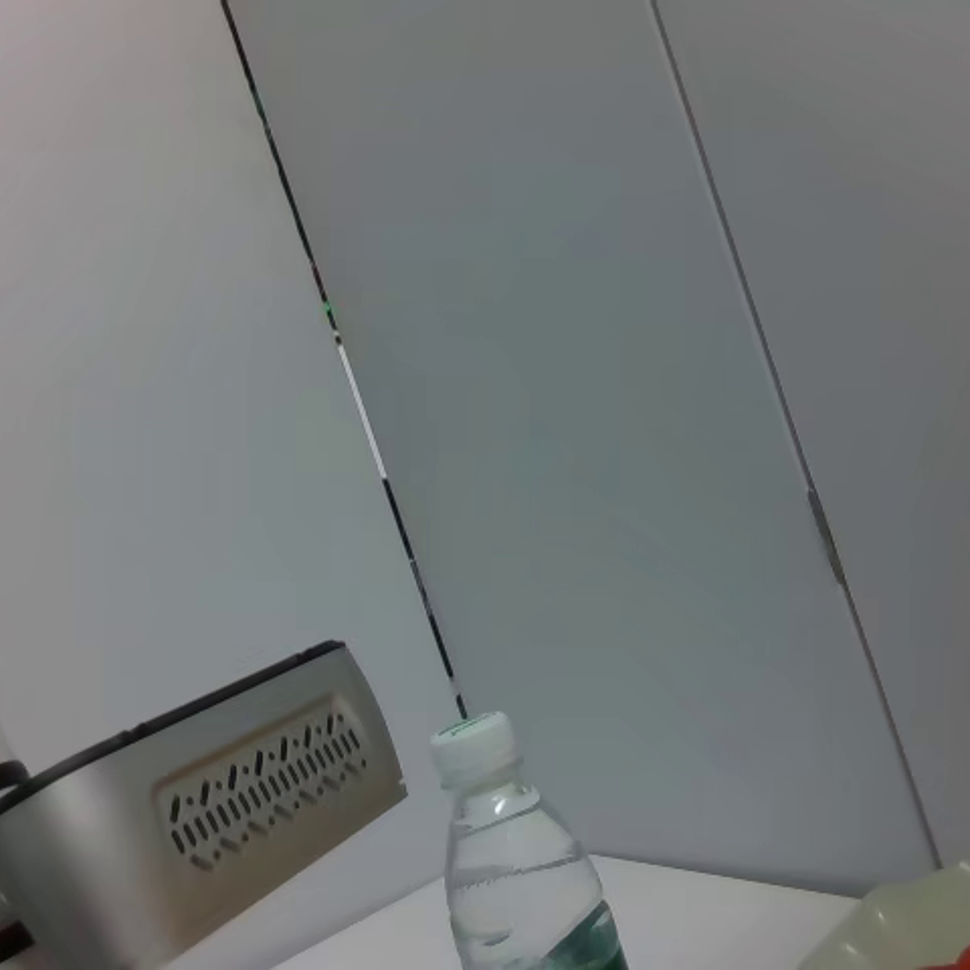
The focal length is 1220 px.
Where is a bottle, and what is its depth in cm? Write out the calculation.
Location: (524, 890)
Opposite edges: (446, 870), (573, 836)
Apparent span = √((573 - 446)² + (870 - 836)²) = 131 px
True span ≈ 5.0 cm
Depth = focal length · true span / apparent span = 1220 · 5.0 / 131 = 46.6 cm
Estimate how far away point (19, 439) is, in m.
0.81
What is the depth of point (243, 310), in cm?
88.8
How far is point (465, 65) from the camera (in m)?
0.70
